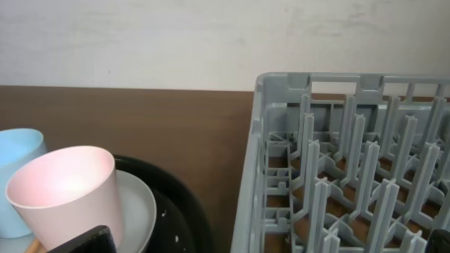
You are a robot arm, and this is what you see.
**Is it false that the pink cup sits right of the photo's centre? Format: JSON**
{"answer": "yes"}

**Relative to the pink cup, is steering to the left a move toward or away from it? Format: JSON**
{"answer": "toward"}

